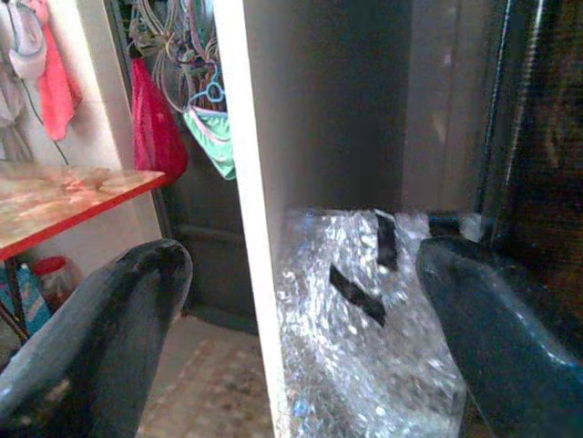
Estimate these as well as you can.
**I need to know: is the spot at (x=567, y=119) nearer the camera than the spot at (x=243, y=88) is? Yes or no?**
Yes.

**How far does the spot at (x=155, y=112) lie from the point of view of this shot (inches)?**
34.8 in.

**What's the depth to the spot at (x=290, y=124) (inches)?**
9.8 in.

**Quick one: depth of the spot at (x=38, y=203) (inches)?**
30.1 in.

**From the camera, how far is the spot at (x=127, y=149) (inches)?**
38.5 in.

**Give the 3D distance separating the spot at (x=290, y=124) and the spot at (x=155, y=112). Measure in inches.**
29.0 in.

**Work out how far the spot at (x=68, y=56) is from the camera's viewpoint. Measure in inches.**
34.6 in.

